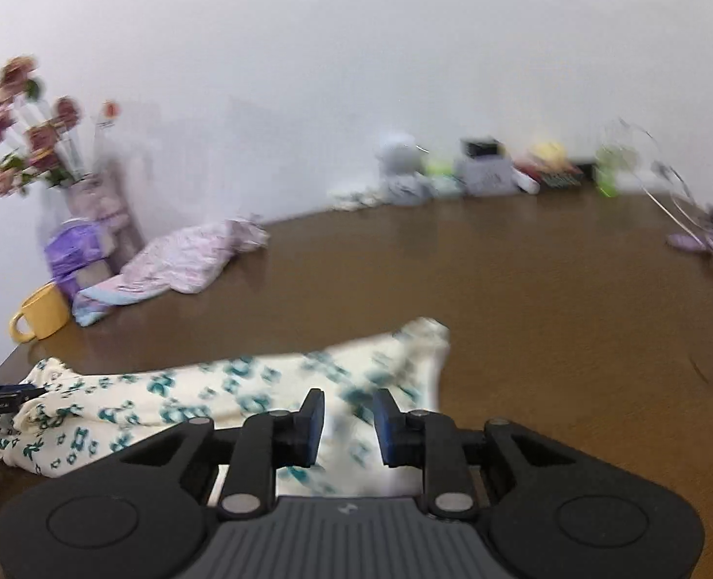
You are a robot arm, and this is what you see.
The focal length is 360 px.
How much distance separates the camera from point (237,14) (centimetres)? Answer in JSON.

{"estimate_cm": 54.6}

How far back from the lens is point (528,47) (centimetres)? Answer in JSON.

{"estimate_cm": 55.3}

Would you say point (88,217) is behind point (612,460), depth-wise, from the camera's view? Answer in JSON.

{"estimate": true}

Ranking point (600,324) and point (36,333) by distance from the camera, which comes out farther? Answer in JSON.

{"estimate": "point (36,333)"}

